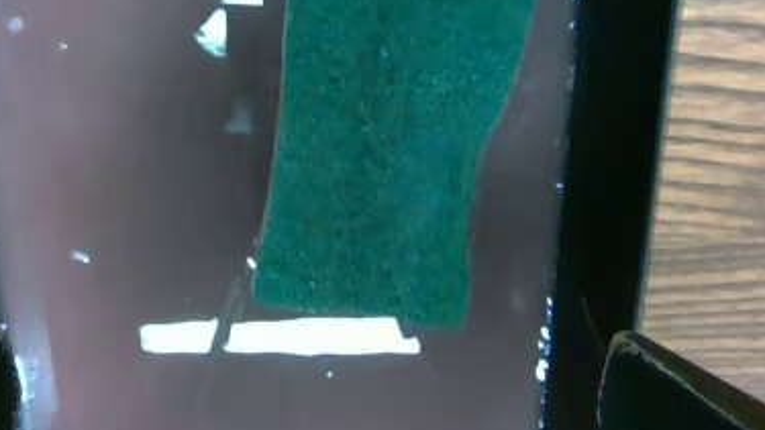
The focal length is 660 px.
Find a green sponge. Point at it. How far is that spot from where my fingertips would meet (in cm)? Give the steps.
Where the fingertips would meet: at (304, 366), depth ≈ 9.5 cm
Green sponge: at (404, 21), depth ≈ 14.8 cm
Forward = object depth - fingertip depth = 14.8 - 9.5 = 5.3 cm
Right of the fingertips ≈ 2.2 cm
Down from the fingertips ≈ -5.8 cm
Total distance = sqrt(forward^2 + right^2 + down^2) = sqrt(5.3^2 + 2.2^2 + (-5.8)^2) = 8.2 cm
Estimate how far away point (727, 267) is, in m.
0.19
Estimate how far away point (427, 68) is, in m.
0.15
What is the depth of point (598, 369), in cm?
18.0
